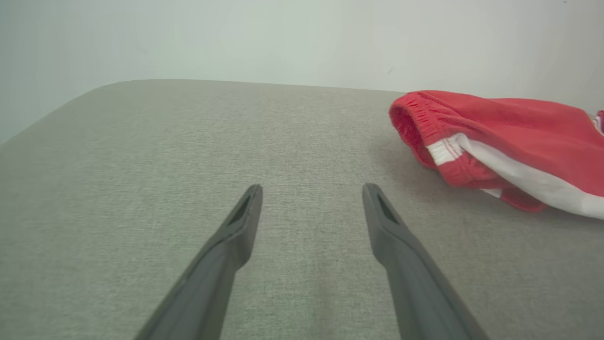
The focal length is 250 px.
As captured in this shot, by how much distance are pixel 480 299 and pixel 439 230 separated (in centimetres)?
5.8

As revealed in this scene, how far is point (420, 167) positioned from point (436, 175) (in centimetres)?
1.8

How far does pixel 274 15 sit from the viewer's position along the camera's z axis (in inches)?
22.44

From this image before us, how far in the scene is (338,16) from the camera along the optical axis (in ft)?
1.880

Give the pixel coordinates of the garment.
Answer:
(515, 139)

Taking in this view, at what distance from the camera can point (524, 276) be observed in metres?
0.176

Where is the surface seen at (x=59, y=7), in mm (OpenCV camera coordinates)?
(-537, -362, 543)

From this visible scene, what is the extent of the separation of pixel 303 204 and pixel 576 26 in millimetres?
887

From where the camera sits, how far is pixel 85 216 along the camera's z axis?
196 millimetres

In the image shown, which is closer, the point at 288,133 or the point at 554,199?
the point at 554,199

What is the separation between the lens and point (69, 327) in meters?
0.138

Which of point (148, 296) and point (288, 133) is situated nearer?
point (148, 296)

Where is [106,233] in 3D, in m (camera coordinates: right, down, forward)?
(-0.149, 0.049, 0.185)

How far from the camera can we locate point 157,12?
0.559 m

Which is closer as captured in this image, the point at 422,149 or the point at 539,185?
the point at 539,185

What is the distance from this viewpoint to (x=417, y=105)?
211 millimetres

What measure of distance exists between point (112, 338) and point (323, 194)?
0.578ft

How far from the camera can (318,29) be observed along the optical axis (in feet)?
1.922
